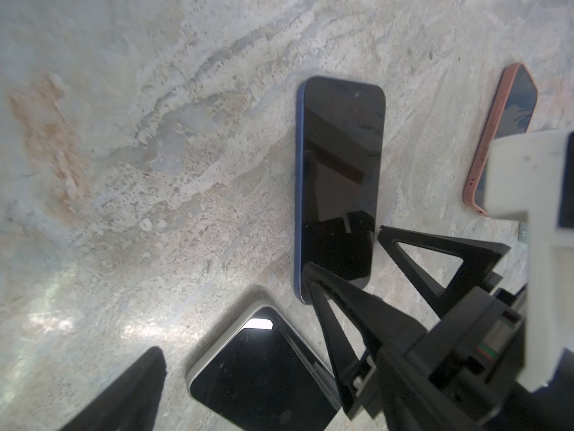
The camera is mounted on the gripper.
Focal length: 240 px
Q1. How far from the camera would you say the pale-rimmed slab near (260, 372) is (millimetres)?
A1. About 164 millimetres.

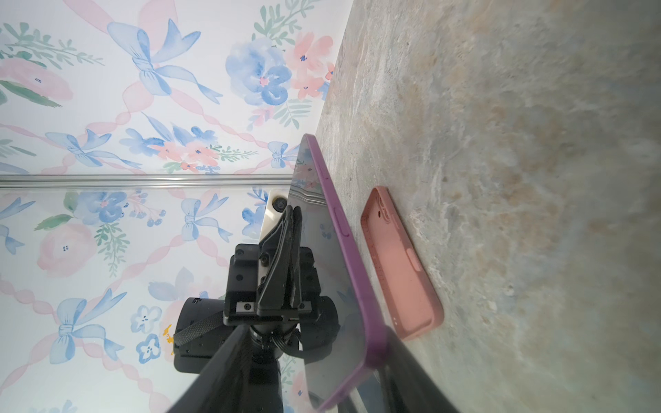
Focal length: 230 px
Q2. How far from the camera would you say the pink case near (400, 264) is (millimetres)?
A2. About 251 millimetres.

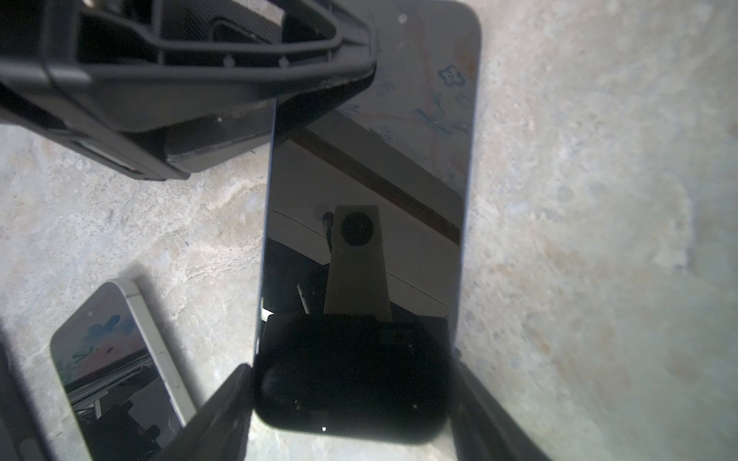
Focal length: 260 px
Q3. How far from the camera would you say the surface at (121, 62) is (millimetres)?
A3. About 60 millimetres.

